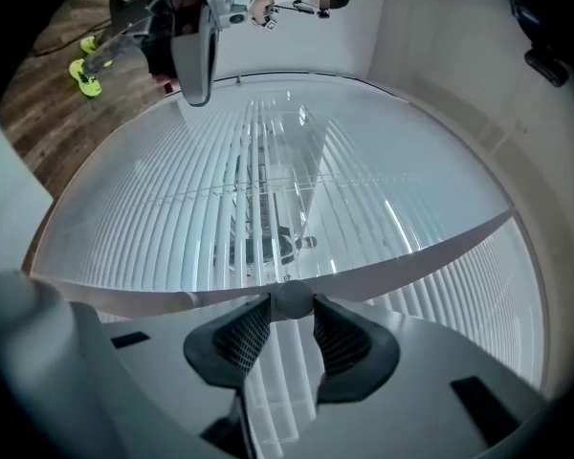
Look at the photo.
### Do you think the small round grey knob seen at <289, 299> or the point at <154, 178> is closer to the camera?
small round grey knob seen at <289, 299>

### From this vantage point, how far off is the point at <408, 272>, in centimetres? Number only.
14.5

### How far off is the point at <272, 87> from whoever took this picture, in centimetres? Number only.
53.2

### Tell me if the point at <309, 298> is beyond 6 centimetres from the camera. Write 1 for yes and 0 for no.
1

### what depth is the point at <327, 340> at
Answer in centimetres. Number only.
8.5

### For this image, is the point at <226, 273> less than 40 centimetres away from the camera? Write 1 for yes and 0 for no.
1

